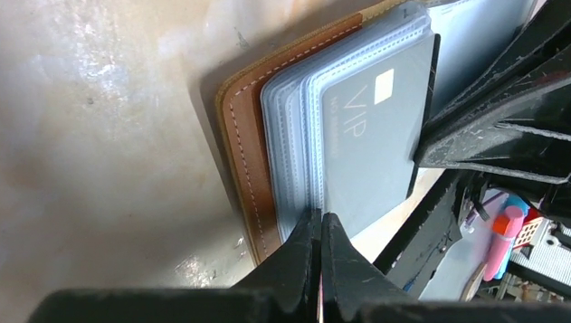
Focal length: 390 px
The distance between the lens and the surface at 433,40 is 13.9 centimeters.
The depth at the grey credit card @ 372,127 is 13.8 centimeters.
The surface at 456,95 has a depth from the camera of 17.4 centimeters.
In the real scene, the surface at 94,251 and the surface at 456,95 are separated by 15.5 centimeters, point to point.
The distance from the surface at 394,184 to the grey credit card @ 372,127 is 4.3 centimeters.
The surface at 315,64 sits 11.2 centimeters from the camera.
